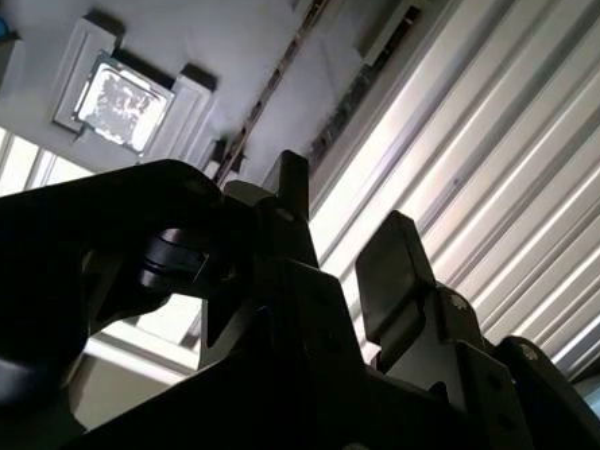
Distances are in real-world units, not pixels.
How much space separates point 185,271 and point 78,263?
0.028 metres

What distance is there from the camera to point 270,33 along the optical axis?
0.245 m

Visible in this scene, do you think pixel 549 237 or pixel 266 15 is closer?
pixel 266 15

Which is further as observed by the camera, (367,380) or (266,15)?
(266,15)

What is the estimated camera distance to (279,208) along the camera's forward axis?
0.399 feet

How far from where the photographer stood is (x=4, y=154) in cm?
28.0

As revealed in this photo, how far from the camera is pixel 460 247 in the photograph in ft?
1.010

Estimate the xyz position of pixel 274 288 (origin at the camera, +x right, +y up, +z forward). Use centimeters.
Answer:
(-0.4, -1.1, 9.2)

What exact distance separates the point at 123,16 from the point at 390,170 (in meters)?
0.149

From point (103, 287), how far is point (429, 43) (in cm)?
20.9

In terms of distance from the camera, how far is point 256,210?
0.119 m

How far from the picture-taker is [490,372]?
0.094 meters

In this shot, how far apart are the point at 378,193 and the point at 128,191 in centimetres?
20.3

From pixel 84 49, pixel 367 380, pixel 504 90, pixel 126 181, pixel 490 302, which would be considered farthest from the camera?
pixel 490 302

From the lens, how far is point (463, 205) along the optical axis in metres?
0.295

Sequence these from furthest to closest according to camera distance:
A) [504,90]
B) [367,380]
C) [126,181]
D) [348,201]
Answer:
[348,201] > [504,90] > [126,181] > [367,380]

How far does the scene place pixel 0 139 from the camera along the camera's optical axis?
0.276 metres

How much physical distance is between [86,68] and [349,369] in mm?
216

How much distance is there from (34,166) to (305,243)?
0.223 m

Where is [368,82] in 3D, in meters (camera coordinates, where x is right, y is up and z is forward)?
(0.033, 0.067, 0.252)

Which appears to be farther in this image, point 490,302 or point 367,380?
point 490,302

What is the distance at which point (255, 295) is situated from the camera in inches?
3.74

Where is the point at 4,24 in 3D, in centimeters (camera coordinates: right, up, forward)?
(-13.2, 9.0, 24.1)
